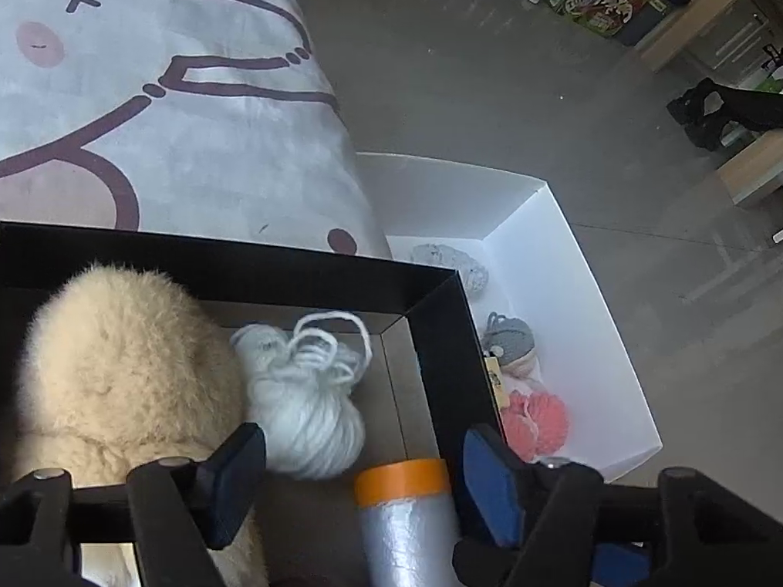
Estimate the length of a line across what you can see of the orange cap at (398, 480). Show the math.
Physical size: about 4.2 cm
Endpoints: (354, 489), (448, 472)
Apparent size = sqrt((448 - 354)^2 + (489 - 472)^2) = 96 px
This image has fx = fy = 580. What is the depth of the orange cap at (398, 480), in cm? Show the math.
Depth = focal length * physical size / apparent size = 580 * 4.2 / 96 = 25.4 cm
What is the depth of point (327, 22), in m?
0.771
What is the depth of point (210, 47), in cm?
35.6
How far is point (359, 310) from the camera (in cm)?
28.3
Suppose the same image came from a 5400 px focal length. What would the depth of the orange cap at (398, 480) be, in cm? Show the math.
Depth = focal length * physical size / apparent size = 5400 * 4.2 / 96 = 236.2 cm
